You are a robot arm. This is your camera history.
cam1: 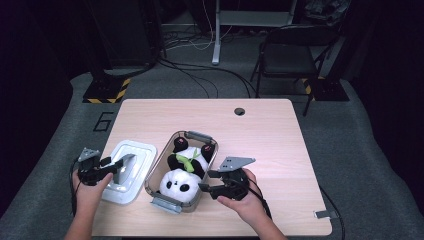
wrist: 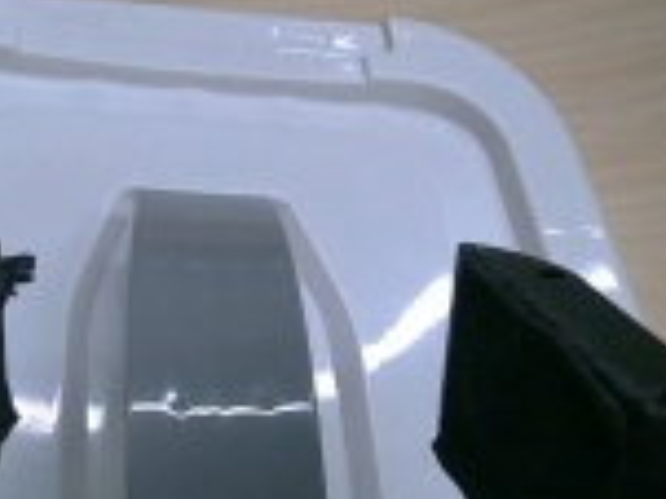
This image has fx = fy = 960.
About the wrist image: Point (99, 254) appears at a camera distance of 17.6 cm.
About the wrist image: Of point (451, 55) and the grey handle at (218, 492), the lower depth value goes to the grey handle at (218, 492).
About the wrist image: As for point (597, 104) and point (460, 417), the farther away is point (597, 104).
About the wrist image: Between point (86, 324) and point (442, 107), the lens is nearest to point (86, 324).
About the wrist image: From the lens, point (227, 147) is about 20.3 cm away.
